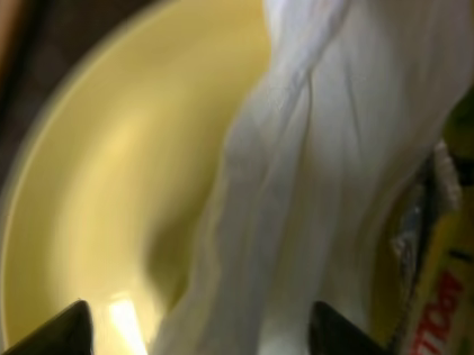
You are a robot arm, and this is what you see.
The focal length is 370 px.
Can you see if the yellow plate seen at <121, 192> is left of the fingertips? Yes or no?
yes
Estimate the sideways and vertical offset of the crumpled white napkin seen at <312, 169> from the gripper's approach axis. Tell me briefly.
You'd move 30 millimeters to the right and 40 millimeters up.
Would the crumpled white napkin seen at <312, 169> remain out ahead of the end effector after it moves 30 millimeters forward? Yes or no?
no
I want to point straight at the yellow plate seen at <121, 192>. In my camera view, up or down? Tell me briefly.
Up, as the camera sees it.
